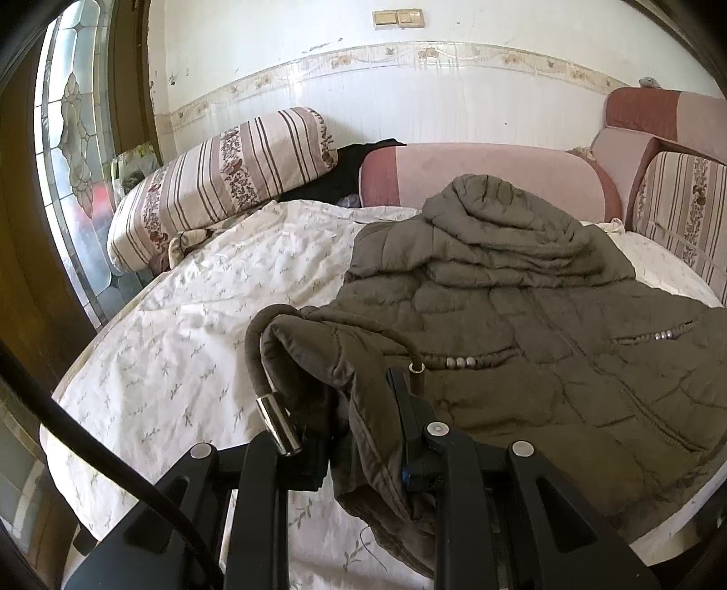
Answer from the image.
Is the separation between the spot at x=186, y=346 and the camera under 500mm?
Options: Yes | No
Yes
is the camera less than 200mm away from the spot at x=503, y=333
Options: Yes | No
No
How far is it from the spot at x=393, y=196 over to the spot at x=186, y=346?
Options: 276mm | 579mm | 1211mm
579mm
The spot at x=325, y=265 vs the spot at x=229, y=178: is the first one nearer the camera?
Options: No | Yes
Yes
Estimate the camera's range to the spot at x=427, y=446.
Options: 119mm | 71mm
71mm
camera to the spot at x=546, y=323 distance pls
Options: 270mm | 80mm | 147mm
270mm
